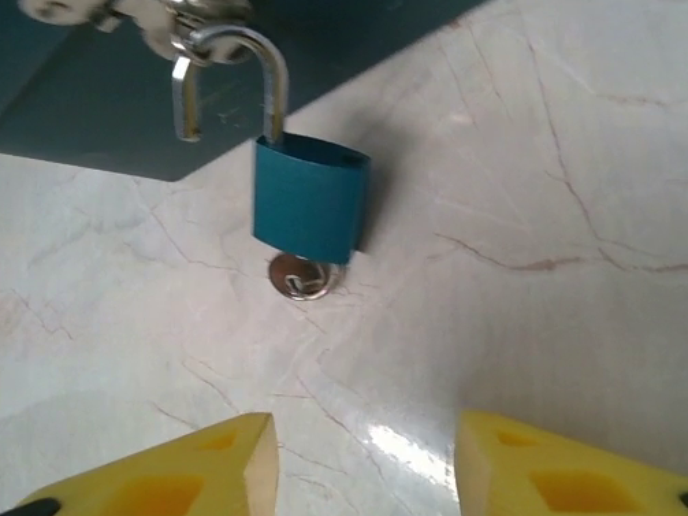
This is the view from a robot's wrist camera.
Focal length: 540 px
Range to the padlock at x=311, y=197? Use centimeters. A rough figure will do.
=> Approximately 11 centimeters.
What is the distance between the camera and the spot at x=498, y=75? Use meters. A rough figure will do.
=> About 0.10 meters.
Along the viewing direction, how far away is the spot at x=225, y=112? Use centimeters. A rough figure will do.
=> That's 14 centimeters.
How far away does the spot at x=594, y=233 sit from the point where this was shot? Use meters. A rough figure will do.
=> It's 0.09 meters away.
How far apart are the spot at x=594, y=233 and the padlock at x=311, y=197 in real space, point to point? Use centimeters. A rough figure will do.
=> I get 5 centimeters.
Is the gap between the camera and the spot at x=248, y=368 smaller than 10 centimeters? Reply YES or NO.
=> NO
